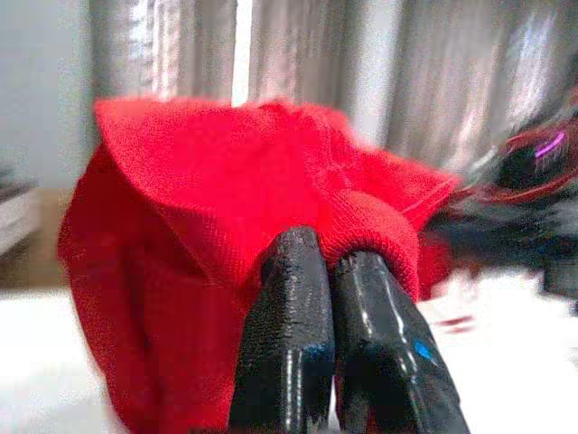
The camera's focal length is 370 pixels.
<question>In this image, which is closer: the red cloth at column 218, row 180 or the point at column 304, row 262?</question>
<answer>The point at column 304, row 262</answer>
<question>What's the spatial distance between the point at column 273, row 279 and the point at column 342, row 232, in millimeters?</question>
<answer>20 mm</answer>
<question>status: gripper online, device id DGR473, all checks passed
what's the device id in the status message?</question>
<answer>DGR473</answer>
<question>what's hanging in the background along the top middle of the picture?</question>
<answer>curtains</answer>
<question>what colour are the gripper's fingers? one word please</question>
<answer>black</answer>
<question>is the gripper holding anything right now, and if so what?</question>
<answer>yes, it's holding a red cloth between its fingers.</answer>
